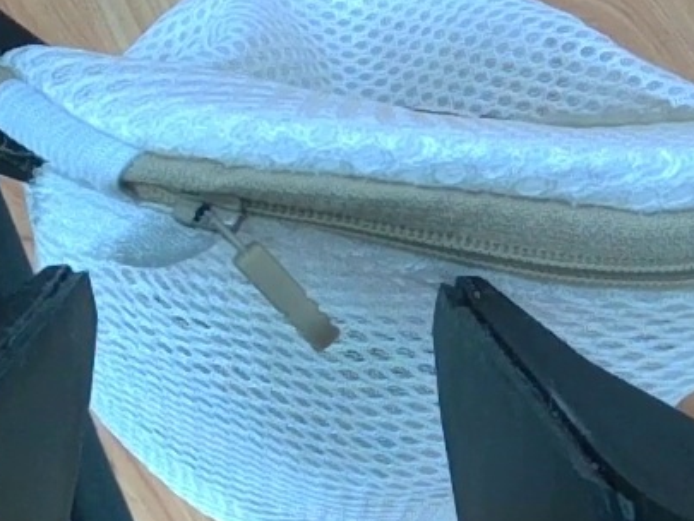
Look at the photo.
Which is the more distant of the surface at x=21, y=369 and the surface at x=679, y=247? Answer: surface at x=679, y=247
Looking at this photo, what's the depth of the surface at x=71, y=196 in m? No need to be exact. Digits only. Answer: 0.16
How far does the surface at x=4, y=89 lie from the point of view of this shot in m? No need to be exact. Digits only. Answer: 0.15
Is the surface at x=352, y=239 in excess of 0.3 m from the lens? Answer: no
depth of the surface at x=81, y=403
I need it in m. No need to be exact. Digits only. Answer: 0.14
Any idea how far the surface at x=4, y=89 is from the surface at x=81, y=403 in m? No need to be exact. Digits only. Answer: 0.04
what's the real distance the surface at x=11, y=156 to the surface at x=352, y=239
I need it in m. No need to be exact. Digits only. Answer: 0.05
